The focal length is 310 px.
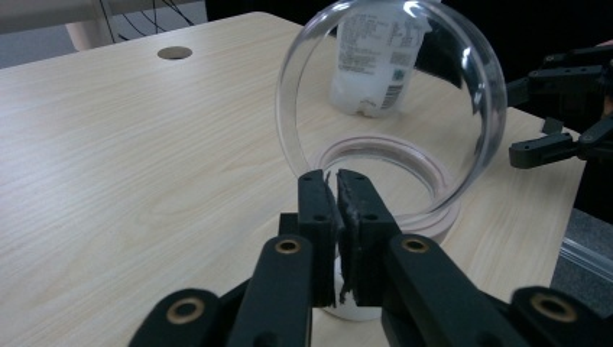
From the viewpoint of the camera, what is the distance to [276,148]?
321mm

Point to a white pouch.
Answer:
[372, 58]

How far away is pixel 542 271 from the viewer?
0.239m

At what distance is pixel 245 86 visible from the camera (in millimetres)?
408

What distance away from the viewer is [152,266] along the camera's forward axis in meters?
0.216

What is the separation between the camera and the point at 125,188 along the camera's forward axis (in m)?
0.263

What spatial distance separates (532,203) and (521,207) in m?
0.016

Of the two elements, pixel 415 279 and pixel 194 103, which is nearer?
pixel 415 279

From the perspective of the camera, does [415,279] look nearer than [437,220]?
Yes

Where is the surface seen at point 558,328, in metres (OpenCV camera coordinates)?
(0.041, 0.025, 0.051)

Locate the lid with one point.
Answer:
(388, 109)

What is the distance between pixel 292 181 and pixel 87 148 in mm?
197

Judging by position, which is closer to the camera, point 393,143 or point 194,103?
point 393,143

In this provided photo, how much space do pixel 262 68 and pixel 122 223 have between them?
0.295 m

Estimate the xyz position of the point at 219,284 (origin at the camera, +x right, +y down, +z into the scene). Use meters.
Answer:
(-0.059, 0.074, 0.211)

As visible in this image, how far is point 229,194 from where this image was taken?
270mm

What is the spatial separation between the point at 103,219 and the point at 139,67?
0.262 metres

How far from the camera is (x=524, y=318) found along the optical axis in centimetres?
5.5

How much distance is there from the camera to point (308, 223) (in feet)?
0.261
